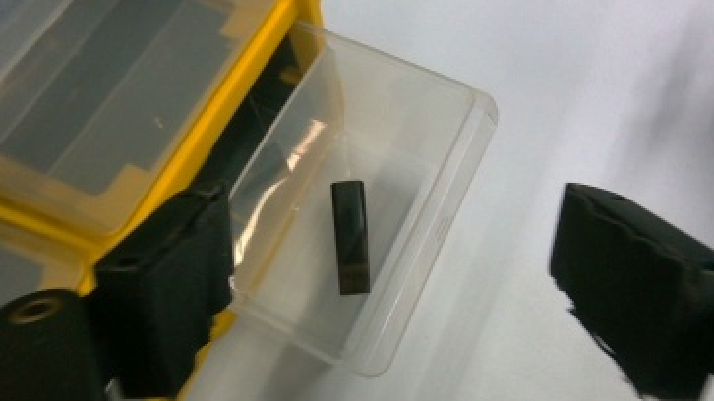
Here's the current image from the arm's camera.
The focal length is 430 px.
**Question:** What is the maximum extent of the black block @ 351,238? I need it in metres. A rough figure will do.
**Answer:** 0.06

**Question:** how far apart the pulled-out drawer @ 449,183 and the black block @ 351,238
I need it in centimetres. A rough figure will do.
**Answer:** 8

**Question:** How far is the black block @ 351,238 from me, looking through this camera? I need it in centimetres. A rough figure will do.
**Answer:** 22

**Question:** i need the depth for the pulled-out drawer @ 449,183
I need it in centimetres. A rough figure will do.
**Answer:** 16

